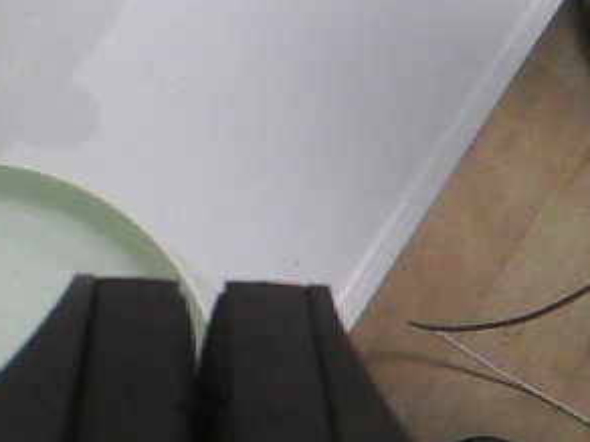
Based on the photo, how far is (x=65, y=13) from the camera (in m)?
0.396

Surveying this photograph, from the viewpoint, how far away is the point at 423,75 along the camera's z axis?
0.409m

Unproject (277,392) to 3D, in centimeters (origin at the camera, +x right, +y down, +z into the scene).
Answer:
(-0.2, 1.6, 9.4)

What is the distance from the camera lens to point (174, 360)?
10.0 cm

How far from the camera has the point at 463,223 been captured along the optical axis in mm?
1275

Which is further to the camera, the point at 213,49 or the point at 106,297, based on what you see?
the point at 213,49

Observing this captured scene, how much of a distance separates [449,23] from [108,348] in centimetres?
34.5

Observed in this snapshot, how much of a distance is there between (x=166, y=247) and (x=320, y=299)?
0.257 m

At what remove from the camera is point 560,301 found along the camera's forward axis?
1254 mm

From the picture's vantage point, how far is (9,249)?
13.76 inches

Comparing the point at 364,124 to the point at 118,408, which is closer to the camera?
the point at 118,408

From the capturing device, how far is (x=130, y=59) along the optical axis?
0.392 meters

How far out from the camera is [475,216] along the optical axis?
1.281 meters

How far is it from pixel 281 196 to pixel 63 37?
0.110m

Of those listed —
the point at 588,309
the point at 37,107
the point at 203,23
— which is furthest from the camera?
the point at 588,309

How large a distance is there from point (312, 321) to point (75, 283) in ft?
0.090

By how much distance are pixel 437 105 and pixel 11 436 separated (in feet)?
1.114

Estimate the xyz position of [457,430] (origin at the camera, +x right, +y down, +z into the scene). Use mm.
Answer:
(181, 235, 1175)

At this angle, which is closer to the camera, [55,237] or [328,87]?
[55,237]

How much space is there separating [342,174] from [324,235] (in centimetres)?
2.6

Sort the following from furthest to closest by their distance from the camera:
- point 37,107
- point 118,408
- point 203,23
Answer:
point 203,23 > point 37,107 > point 118,408

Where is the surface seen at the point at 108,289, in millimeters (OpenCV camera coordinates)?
(-21, 8, 111)

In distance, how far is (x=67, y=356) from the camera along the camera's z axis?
0.315ft
